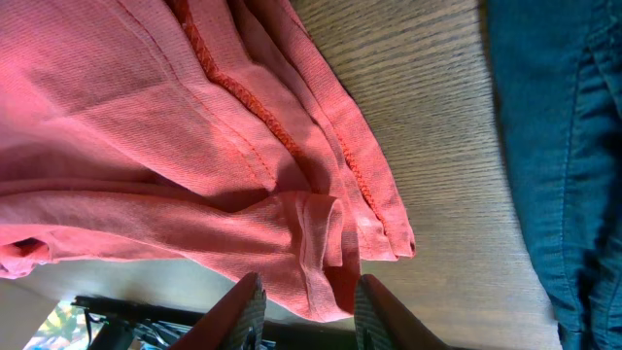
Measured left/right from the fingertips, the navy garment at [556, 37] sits 2.3in right.
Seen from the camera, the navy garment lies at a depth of 2.9in.
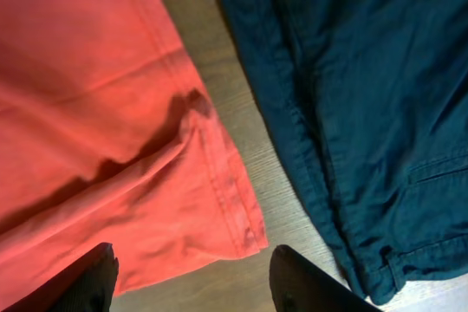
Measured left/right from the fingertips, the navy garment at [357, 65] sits 4.4in right.
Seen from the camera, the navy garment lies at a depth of 7.5in.
